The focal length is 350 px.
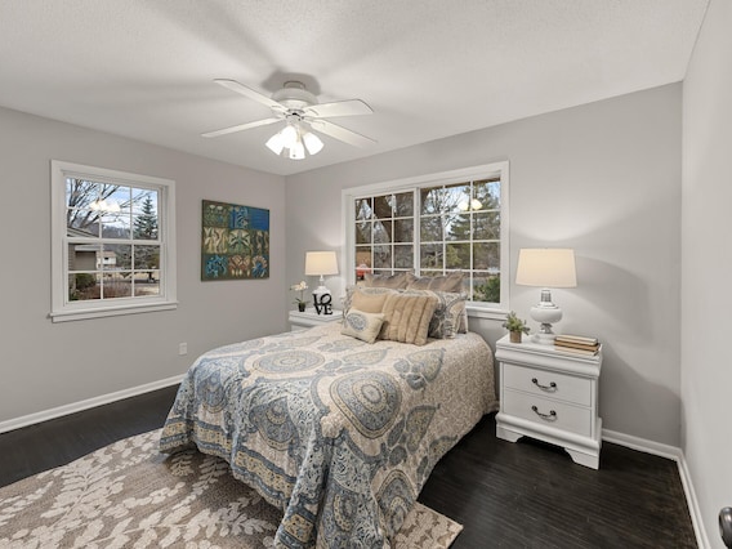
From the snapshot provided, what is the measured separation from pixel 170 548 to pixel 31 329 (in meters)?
2.36

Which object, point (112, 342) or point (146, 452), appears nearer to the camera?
point (146, 452)

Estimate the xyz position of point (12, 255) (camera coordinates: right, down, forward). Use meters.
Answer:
(-2.79, -0.15, 2.71)

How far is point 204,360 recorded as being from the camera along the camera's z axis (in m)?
2.21

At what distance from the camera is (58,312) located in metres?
2.93

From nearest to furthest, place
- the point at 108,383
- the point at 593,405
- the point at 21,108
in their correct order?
the point at 593,405 < the point at 21,108 < the point at 108,383

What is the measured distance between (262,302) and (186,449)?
92.2 inches

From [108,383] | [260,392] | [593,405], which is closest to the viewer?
[260,392]

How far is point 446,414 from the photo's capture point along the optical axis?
2274 mm

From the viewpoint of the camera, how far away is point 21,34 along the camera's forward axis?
180 cm

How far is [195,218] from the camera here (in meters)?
3.85

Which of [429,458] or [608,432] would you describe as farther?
[608,432]

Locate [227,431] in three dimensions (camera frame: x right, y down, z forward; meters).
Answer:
(-0.78, 0.88, 1.95)

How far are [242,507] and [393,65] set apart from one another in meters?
2.66

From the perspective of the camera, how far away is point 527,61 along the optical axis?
2.08 metres

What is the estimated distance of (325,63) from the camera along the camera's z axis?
2081mm

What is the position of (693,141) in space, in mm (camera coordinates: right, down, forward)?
(1800, -733, 1931)

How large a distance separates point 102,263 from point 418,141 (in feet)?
10.8

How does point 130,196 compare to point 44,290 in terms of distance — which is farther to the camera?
point 130,196

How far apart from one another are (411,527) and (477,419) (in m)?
1.19

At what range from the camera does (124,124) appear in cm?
300

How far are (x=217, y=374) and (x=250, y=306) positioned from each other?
8.15 feet

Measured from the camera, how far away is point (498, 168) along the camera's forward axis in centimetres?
304
